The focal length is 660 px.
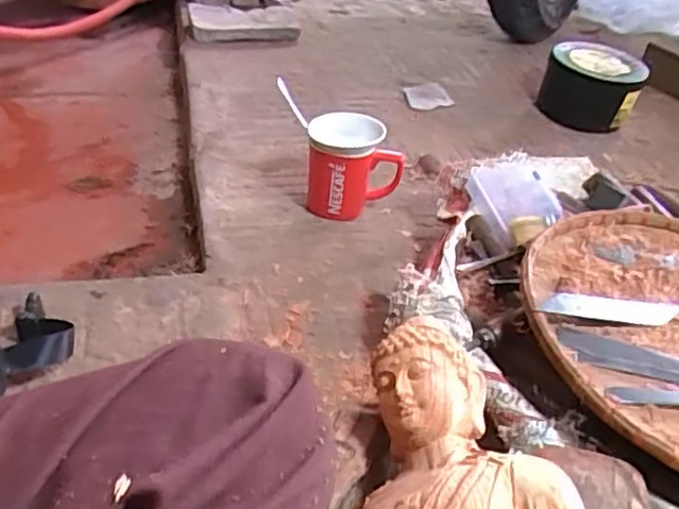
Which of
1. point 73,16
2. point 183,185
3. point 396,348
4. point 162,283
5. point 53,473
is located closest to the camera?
point 53,473

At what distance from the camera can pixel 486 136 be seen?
3.361 feet

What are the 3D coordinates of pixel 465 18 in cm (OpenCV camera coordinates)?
(28.0, -52.4, 146.2)

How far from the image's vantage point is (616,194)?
734 millimetres

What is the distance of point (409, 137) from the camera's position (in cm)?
103.7

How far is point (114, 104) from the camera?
1.116 meters

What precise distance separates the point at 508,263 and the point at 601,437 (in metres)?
0.200

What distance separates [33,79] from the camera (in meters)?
1.139

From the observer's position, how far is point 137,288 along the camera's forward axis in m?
0.656

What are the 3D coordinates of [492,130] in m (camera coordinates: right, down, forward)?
(0.239, -0.195, 1.037)

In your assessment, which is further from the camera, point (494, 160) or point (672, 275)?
point (494, 160)

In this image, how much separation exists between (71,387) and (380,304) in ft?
1.291

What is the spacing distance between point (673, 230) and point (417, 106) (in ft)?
1.797

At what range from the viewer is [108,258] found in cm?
74.8

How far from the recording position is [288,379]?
1.091 feet

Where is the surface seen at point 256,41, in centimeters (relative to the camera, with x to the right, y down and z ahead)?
(-16.4, -41.9, 128.4)

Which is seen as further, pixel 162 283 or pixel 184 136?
pixel 184 136

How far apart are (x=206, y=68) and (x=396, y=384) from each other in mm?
913

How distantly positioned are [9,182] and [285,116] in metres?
0.410

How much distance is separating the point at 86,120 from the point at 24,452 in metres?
0.877

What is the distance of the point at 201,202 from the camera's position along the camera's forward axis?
2.646 feet

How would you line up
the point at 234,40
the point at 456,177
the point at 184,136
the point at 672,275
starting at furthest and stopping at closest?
the point at 234,40 → the point at 184,136 → the point at 456,177 → the point at 672,275
